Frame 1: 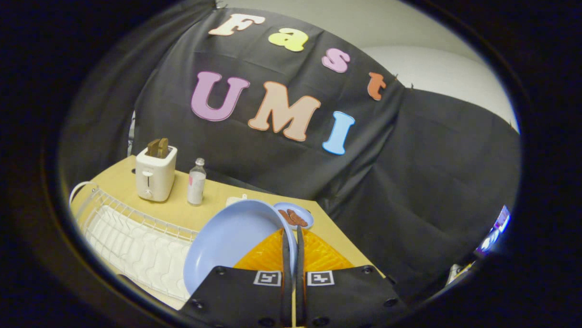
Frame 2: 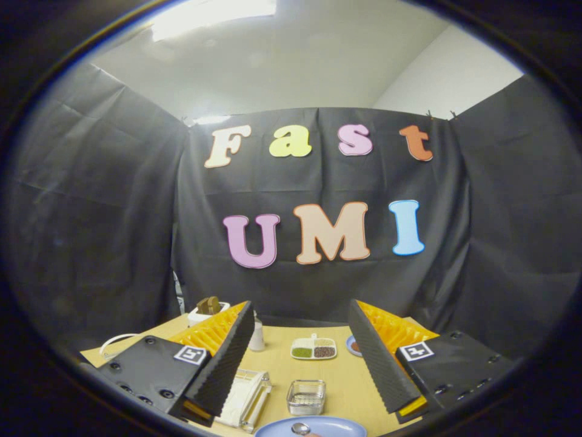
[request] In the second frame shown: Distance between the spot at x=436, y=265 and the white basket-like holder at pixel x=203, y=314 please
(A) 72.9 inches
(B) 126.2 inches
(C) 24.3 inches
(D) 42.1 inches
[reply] D
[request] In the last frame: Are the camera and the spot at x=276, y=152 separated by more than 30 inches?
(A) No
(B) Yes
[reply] B
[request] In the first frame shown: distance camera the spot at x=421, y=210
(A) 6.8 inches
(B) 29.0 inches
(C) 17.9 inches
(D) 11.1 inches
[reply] B
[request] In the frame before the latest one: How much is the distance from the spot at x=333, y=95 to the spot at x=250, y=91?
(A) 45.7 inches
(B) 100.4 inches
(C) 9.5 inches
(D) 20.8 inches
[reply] D
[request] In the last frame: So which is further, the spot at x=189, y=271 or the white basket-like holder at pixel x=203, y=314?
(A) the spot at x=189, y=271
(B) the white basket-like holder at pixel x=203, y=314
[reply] A
